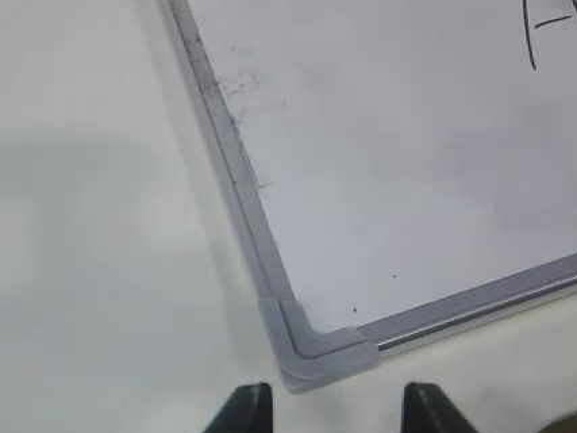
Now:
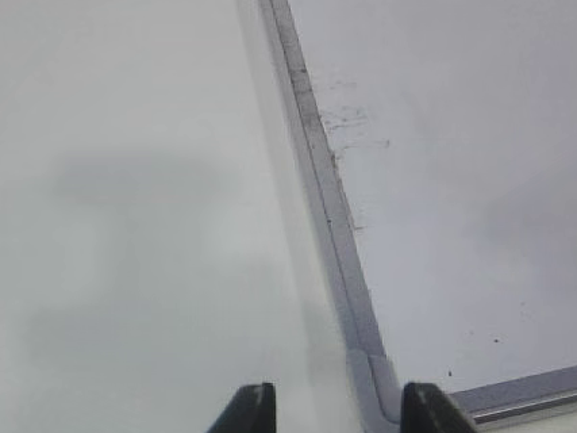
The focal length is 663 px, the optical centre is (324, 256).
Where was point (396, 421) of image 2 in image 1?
[309, 357]
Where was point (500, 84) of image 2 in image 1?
[385, 40]
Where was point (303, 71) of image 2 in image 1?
[197, 40]
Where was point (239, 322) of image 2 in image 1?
[156, 285]
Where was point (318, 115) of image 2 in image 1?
[215, 82]
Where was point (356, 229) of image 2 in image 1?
[260, 187]
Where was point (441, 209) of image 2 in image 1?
[338, 161]
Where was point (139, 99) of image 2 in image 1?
[37, 79]
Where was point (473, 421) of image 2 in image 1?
[378, 349]
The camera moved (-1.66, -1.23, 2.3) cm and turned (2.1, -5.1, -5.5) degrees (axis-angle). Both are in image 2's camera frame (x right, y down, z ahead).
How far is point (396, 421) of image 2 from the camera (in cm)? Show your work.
In image 1: (309, 357)
Lens distortion: small
Without the rotation = (309, 357) rotated by (-2.1, 5.1, 5.5) degrees = (357, 383)
Disparity in x = 357 - 396 = -39 px
Pixels from centre = 357 - 324 = 33 px
Depth = (focal length * move right - pixels from centre * move ahead) / disparity = (663 * (-1.66) - 33 * 2.3) / (-39) = (-1100.58 - 75.9) / (-39) = -1176.48 / (-39) = 30.2 cm
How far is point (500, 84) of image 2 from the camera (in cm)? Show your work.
In image 1: (385, 40)
Lens distortion: small
Without the rotation = (385, 40) rotated by (-2.1, 5.1, 5.5) degrees = (464, 73)
Disparity in x = 464 - 500 = -36 px
Pixels from centre = 464 - 324 = 140 px
Depth = (focal length * move right - pixels from centre * move ahead) / disparity = (663 * (-1.66) - 140 * 2.3) / (-36) = (-1100.58 - 322) / (-36) = -1422.58 / (-36) = 39.5 cm
